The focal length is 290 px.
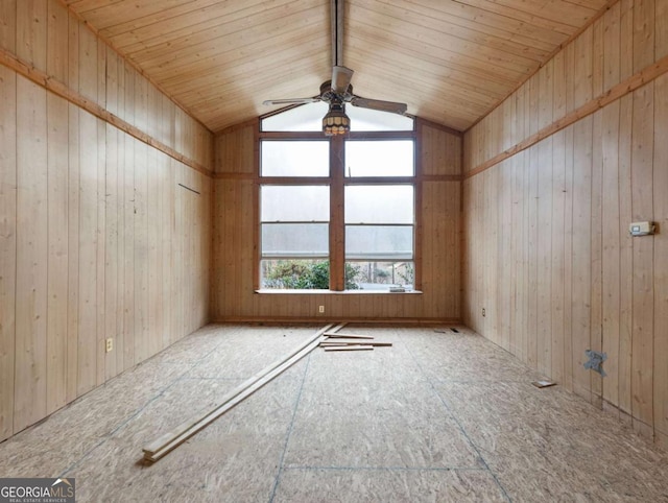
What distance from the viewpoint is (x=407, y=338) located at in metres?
4.10

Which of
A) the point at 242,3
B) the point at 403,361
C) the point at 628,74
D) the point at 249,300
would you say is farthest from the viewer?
the point at 249,300

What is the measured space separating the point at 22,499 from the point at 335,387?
1.98m

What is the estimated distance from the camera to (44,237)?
2137 mm

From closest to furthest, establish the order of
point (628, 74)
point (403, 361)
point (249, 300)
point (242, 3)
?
point (628, 74) → point (242, 3) → point (403, 361) → point (249, 300)

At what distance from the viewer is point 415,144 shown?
495cm

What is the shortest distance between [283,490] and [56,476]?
4.11 feet

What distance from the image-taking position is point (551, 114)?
9.35 feet

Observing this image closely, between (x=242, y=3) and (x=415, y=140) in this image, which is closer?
(x=242, y=3)

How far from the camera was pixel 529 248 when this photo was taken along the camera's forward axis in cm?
318

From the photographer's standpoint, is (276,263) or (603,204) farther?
(276,263)

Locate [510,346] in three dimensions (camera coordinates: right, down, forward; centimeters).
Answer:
(210, 113, 350)

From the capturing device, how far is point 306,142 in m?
5.05

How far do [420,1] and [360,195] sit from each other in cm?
275

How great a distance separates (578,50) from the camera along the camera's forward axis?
253cm

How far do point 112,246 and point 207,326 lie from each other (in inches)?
87.6

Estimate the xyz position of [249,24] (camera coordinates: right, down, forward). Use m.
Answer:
(-0.83, -2.25, 2.92)

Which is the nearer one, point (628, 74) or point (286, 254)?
point (628, 74)

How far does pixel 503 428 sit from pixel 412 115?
4472 millimetres

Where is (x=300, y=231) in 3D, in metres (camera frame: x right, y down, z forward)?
(-0.58, -0.35, 5.04)

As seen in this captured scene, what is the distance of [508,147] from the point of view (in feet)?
11.7

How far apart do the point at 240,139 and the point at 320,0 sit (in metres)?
2.59

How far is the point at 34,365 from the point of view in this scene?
2072 millimetres
